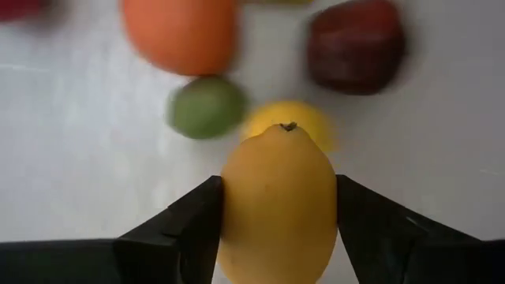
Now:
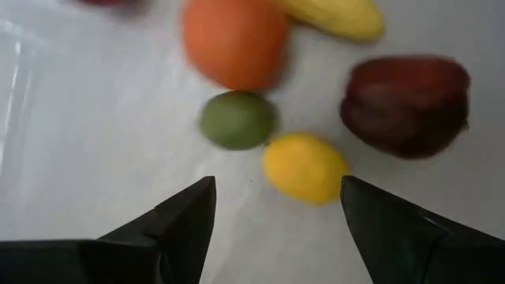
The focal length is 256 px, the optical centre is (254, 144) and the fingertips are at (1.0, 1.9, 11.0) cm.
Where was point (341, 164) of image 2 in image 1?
[324, 120]
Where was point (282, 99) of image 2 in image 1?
[245, 74]
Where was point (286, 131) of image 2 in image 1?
[257, 104]
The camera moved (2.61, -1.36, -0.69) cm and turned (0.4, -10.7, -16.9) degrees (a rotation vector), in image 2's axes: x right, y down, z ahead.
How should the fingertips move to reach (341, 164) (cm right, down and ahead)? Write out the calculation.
Match in image 1: (324, 120)
Lens distortion: small
With the camera's turn undone = (324, 120) rotated by (-0.4, 10.7, 16.9) degrees = (382, 150)
Parallax in x = 382 - 341 = 41 px
Pixels from centre = 382 - 254 = 128 px
Depth = (focal length · move right - pixels from centre · move ahead) / parallax = (256 · 2.61 - 128 · (-0.69)) / 41 = (668.16 - (-88.32)) / 41 = 756.48 / 41 = 18.5 cm
Right of the camera = (x - centre x) · depth / focal length = (341 - 254) · 18.5 / 256 = 6.3 cm
Down from the camera = (y - centre y) · depth / focal length = (164 - 144) · 18.5 / 256 = 1.4 cm
Offset = (right, down, depth) - fingertips = (6.3, 1.4, 18.5) - (1.0, 1.9, 11.0) = (5.3, -0.5, 7.5) cm
If I closed now, would that point be between the fingertips? no
